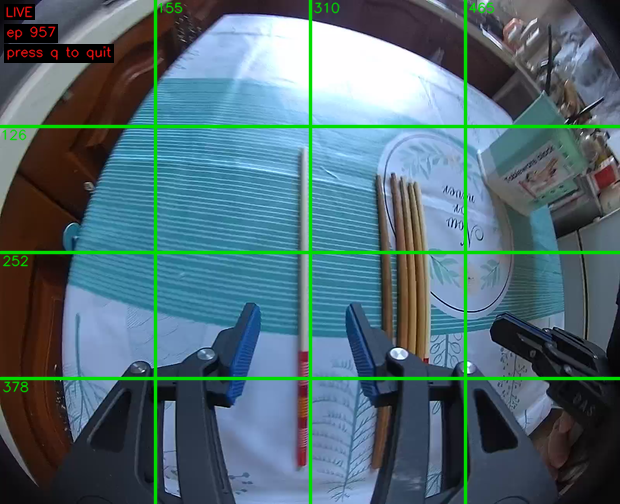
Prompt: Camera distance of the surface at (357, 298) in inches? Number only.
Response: 6.5

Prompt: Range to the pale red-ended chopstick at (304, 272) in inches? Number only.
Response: 6.4

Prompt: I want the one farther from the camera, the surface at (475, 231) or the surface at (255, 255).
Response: surface at (475, 231)

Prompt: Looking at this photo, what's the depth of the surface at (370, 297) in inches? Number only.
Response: 6.6

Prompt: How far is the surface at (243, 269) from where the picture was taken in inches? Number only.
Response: 6.1

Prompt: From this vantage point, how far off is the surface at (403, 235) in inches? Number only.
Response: 7.3

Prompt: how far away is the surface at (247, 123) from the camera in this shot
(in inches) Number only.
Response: 7.5

